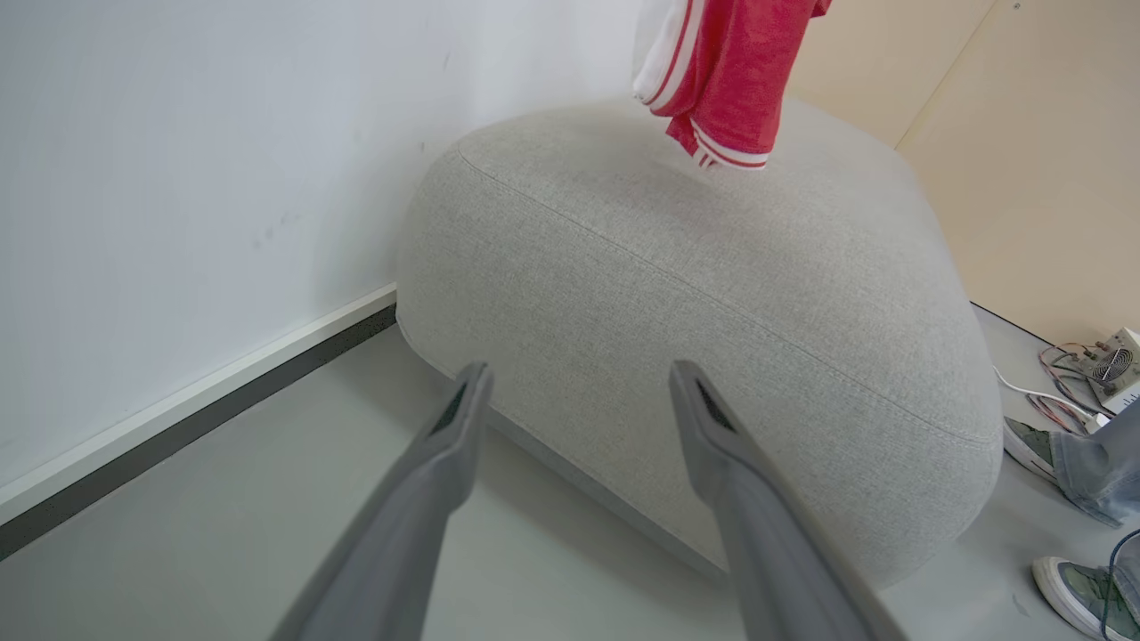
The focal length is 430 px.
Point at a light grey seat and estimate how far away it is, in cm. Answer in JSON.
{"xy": [713, 312], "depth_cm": 32.3}
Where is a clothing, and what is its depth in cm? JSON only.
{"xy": [722, 79], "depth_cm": 29.6}
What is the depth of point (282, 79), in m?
0.346
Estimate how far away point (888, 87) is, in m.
1.086
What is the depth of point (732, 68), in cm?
28.9
